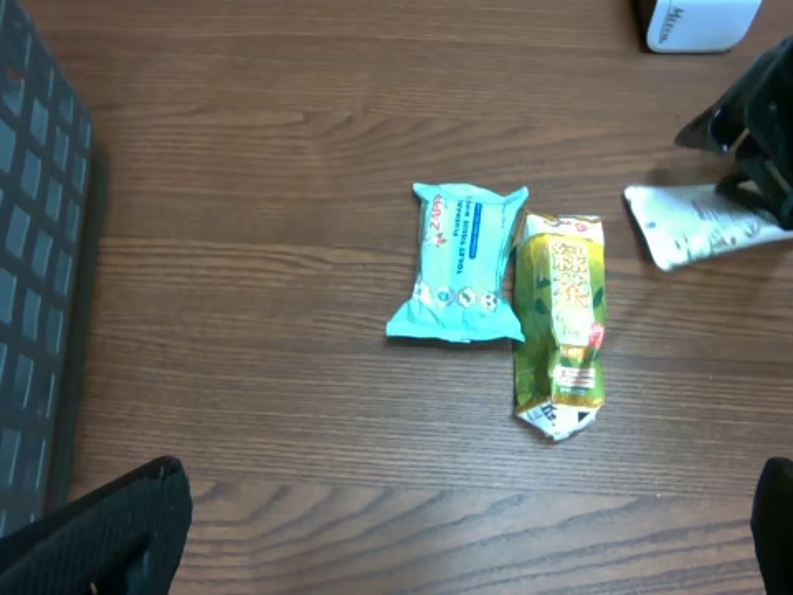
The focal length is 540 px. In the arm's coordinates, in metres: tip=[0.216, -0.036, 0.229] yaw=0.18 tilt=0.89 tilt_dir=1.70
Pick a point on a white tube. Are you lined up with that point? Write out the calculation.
White tube: at (694, 223)
Spot straight below the gripper: (434, 526)
Error right in the image ≈ 0.183 m
Error up in the image ≈ 0.203 m
Image right, in the arm's axes = (cos(yaw), sin(yaw)) = (cos(0.18), sin(0.18)) = (0.984, 0.179)
Image up, in the arm's axes = (-sin(yaw), cos(yaw)) = (-0.179, 0.984)
Move = error right · image right + error up · image up = 0.183 · (0.984, 0.179) + 0.203 · (-0.179, 0.984) = (0.144, 0.233) m
Target = tip + move = (0.216, -0.036) + (0.144, 0.233) = (0.360, 0.197) m
Distance to move = √(0.144² + 0.233²) = 0.274 m
Lined up (within 0.02 m)? 0.274 ≥ 0.02, so no
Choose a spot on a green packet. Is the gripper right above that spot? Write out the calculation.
Green packet: at (557, 291)
Spot straight below the gripper: (434, 526)
Error right in the image ≈ 0.070 m
Error up in the image ≈ 0.130 m
Image right, in the arm's axes = (cos(yaw), sin(yaw)) = (cos(0.18), sin(0.18)) = (0.984, 0.179)
Image up, in the arm's axes = (-sin(yaw), cos(yaw)) = (-0.179, 0.984)
Move = error right · image right + error up · image up = 0.070 · (0.984, 0.179) + 0.130 · (-0.179, 0.984) = (0.046, 0.140) m
Target = tip + move = (0.216, -0.036) + (0.046, 0.140) = (0.262, 0.104) m
Distance to move = √(0.046² + 0.140²) = 0.147 m
Lined up (within 0.02 m)? 0.147 ≥ 0.02, so no
